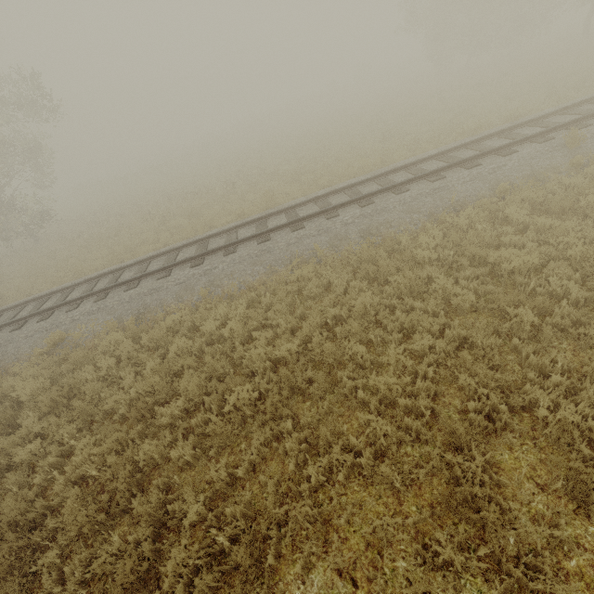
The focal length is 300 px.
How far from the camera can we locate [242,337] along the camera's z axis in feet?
23.2

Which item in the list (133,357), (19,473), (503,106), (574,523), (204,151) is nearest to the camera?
(574,523)

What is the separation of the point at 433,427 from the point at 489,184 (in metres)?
7.86

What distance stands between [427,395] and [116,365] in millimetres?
7549

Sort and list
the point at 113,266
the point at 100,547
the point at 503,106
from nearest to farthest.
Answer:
the point at 100,547
the point at 113,266
the point at 503,106

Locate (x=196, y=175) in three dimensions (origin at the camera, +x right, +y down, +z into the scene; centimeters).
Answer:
(-927, -1115, 2734)

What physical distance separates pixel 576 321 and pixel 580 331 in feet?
1.84

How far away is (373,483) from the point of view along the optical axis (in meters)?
4.12

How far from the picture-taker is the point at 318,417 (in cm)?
512

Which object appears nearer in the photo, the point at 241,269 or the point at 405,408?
the point at 405,408

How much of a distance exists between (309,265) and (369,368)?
3.43 meters

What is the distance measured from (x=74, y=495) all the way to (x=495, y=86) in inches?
1109

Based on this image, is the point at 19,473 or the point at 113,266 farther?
the point at 113,266

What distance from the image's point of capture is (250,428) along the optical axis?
5211mm

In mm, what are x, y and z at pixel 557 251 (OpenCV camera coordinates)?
(5434, -959, 6199)

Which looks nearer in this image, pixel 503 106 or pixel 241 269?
pixel 241 269

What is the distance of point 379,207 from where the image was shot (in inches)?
379

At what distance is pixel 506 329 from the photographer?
5.16 meters

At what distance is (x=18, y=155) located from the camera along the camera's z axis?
21.4 metres

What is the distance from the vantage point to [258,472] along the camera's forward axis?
4.71m

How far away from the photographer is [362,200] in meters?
10.2

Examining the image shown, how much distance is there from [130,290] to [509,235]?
1115 centimetres

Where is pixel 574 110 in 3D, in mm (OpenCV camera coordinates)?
(10222, -6843, 10922)
